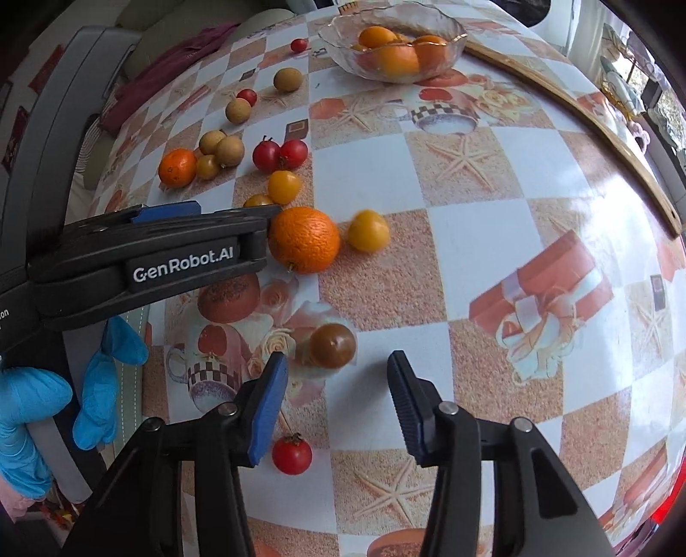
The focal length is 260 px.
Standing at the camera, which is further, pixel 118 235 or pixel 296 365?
pixel 296 365

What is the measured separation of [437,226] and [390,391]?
3.51 inches

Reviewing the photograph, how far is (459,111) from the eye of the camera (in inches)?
5.66

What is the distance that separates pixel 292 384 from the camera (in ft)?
0.448

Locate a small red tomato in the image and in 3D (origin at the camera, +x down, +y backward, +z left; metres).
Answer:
(292, 454), at (0.080, -0.112, 0.022)

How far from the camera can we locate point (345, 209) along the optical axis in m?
0.150

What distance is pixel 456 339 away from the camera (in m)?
0.119

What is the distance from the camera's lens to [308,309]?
14.3cm

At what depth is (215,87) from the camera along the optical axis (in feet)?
0.809

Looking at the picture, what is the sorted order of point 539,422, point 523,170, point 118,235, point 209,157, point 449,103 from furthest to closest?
1. point 209,157
2. point 449,103
3. point 523,170
4. point 539,422
5. point 118,235

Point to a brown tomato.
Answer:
(333, 345)

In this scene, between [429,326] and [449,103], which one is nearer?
[429,326]

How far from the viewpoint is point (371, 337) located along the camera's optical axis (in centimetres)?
13.1

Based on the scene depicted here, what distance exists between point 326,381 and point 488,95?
241mm

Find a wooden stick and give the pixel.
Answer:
(587, 113)

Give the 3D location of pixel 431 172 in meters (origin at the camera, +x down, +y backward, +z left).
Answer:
(-0.072, -0.140, -0.057)

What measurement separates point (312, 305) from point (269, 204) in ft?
0.217

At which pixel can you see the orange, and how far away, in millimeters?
(305, 239), 119 millimeters

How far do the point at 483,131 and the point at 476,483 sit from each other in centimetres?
19.3

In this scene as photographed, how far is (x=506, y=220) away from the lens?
4.81 inches

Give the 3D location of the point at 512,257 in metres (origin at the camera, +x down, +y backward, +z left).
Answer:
(-0.019, -0.118, -0.094)
